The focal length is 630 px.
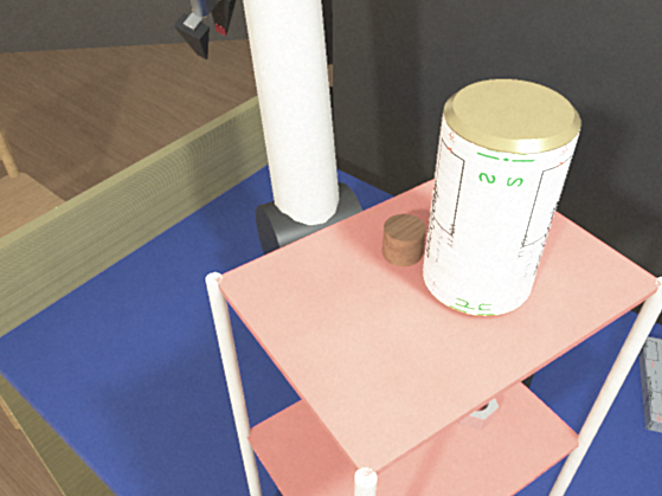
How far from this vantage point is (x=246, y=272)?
40.4 centimetres

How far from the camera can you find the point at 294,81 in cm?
61.6

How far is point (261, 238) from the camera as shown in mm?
770

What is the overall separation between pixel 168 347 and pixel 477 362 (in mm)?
570

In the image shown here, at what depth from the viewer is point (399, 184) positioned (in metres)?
1.245

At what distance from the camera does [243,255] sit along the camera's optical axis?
3.159ft

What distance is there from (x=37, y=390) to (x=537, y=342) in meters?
0.658

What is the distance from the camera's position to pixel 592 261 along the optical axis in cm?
40.9

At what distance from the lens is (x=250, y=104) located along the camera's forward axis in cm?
104.5

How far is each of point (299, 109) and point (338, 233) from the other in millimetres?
241

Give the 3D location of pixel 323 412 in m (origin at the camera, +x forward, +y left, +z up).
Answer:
(0.328, 0.004, -0.086)

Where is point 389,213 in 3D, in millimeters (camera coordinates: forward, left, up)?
(446, -41, 24)

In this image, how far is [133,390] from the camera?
78.3 centimetres

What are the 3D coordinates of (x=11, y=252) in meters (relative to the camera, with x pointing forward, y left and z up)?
(0.804, 0.414, -0.006)

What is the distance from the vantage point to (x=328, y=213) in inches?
27.85
